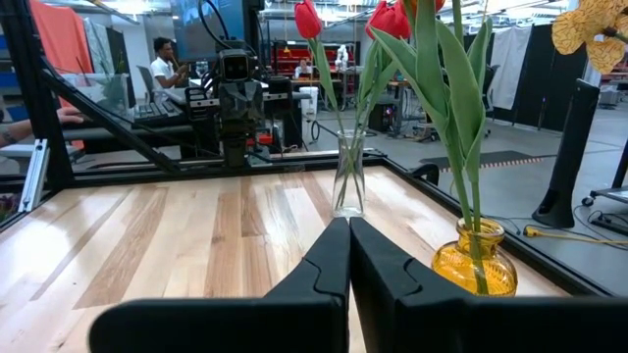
[INFO] the bloom at (306, 16) in-plane fingertip correction: 2.9 cm to the left, then 11.2 cm up
[INFO] jaw tips to the yellow vase at (454, 264) forward along the tool axis: 11.2 cm
[INFO] sideways and up-down end effector shift to the yellow vase at (454, 264): 9.5 cm to the right, then 9.5 cm down
[INFO] gripper line to the tulip at (389, 20), vertical (wrist cam): 10.2 cm up
